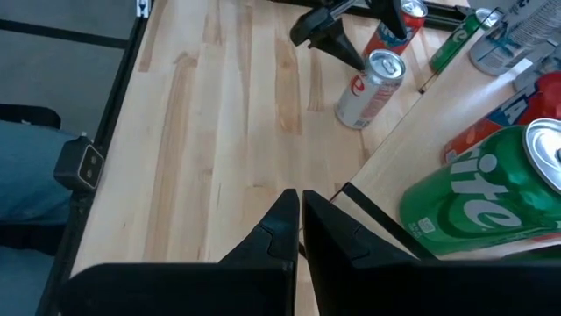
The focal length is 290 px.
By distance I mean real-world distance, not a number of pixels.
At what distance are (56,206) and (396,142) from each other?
23.21 inches

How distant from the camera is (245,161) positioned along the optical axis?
1.357 feet

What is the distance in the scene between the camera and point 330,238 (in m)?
0.069

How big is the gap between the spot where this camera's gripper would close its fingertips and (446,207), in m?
0.144

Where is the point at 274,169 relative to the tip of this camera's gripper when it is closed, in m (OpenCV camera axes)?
(-0.017, 0.004, 0.307)

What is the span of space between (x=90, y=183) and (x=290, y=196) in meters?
0.328

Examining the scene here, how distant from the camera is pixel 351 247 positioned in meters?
0.064

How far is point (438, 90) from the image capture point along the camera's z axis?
347mm

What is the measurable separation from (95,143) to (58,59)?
4.613 ft

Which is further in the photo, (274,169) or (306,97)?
(306,97)

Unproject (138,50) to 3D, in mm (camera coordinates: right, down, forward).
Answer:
(-235, -173, 471)

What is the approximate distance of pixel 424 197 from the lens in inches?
8.83

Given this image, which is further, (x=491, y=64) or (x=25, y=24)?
(x=25, y=24)

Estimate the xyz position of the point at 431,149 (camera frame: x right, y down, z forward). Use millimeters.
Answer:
(161, -5, 299)

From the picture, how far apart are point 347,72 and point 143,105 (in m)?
0.364

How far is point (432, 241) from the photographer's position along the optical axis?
227 millimetres

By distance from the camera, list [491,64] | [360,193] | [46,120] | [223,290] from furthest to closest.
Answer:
[46,120], [491,64], [360,193], [223,290]

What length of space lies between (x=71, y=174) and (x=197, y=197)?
0.462ft

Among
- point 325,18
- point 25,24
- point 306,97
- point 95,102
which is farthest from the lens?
point 25,24

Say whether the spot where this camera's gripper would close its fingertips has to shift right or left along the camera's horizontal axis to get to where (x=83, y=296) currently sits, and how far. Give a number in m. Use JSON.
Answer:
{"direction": "left", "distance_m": 0.036}

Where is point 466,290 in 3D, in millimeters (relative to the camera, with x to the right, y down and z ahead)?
(24, 17, 36)

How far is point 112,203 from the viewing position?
1.149 feet

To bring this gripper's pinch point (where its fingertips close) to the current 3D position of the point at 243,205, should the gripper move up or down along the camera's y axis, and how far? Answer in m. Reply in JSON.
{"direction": "down", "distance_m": 0.050}

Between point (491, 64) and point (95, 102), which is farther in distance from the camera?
point (95, 102)

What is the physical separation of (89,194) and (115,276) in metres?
0.374

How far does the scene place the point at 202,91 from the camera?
1.496 feet

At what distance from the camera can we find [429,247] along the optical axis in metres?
0.234
